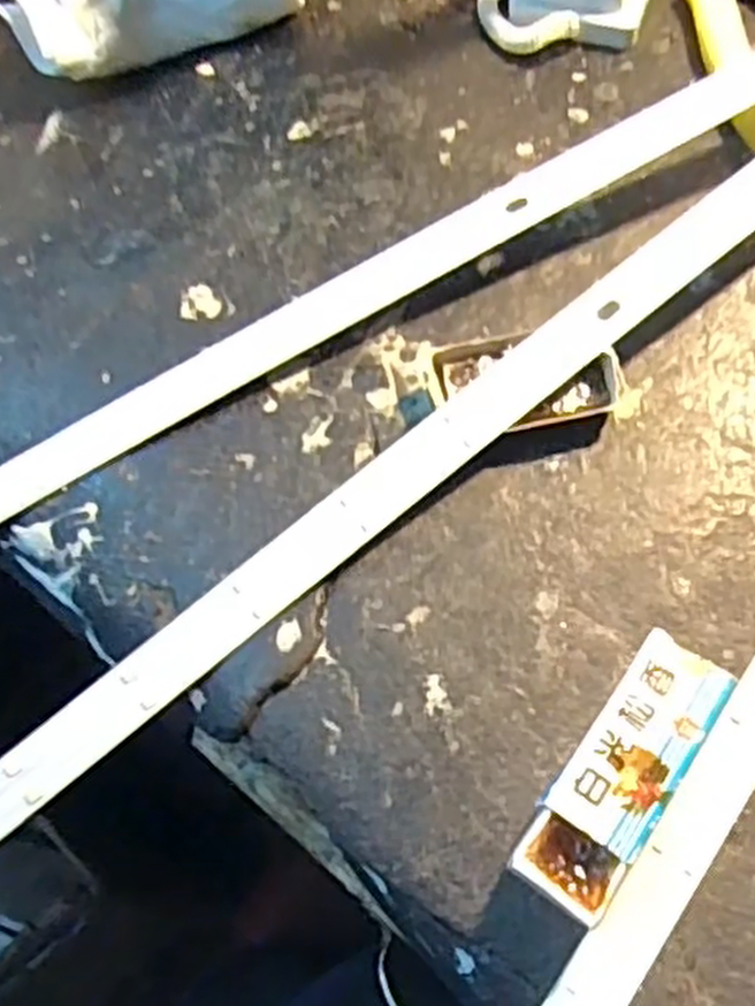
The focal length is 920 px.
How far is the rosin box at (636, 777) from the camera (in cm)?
20.1
